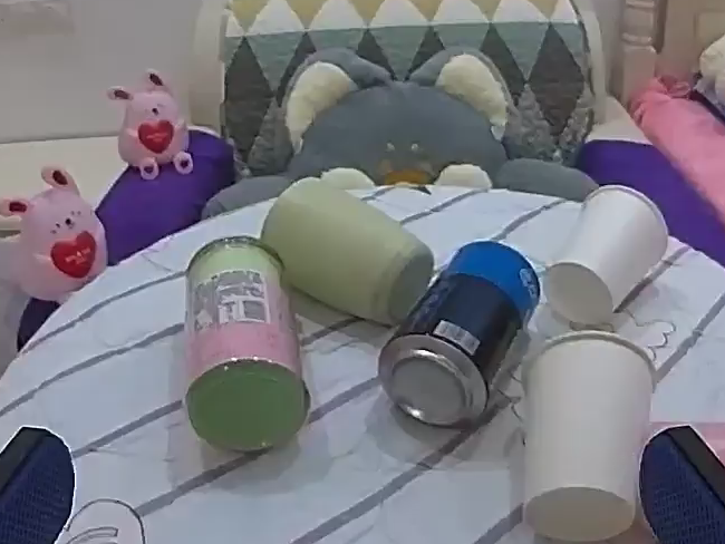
Estimate the distance between the camera and the blue can. (Unit: centimetres)
About 36.5 centimeters

What's the camera depth reading for the green cup near (345, 249) in centimetres?
About 45.6 centimeters

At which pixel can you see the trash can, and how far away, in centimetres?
Not in the image

Do you see a pink-green can anywhere? True or false?
True

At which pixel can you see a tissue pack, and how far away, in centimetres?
No tissue pack in this image

